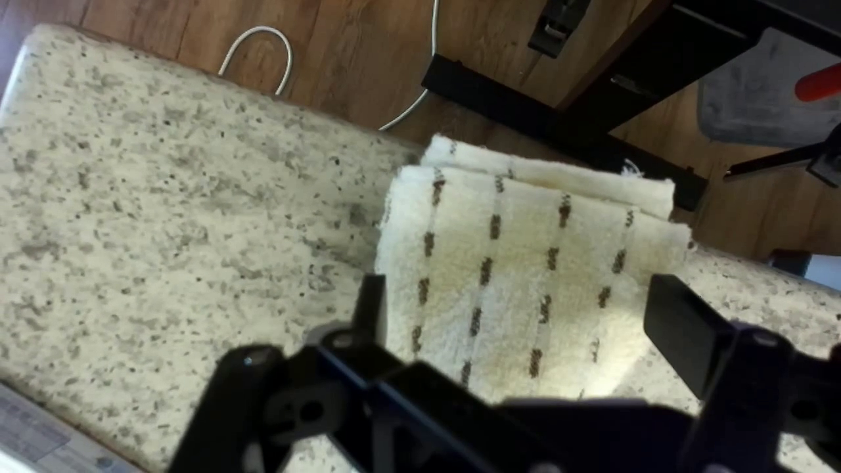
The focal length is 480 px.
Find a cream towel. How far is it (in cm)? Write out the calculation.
Position in the image: (527, 244)
Opposite edges: (378, 252), (644, 305)
Span in pixels = √((644 - 378)² + (305 - 252)²) = 271 px
True span ≈ 9.1 cm
Depth = focal length · true span / span in pixels = 480 · 9.1 / 271 = 16.1 cm
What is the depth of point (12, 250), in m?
0.207
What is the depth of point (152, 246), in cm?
20.5
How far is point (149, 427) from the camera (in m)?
0.206
